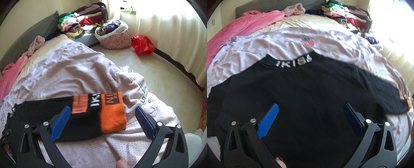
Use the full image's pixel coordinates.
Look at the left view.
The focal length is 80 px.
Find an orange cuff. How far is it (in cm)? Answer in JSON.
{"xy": [112, 116], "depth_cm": 14.0}
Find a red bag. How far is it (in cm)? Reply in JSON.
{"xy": [142, 43], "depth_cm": 89.3}
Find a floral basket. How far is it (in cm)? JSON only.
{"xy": [114, 37], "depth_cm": 103.4}
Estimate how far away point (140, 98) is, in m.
0.15
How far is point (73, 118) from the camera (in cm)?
16.0
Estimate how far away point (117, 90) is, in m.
0.18
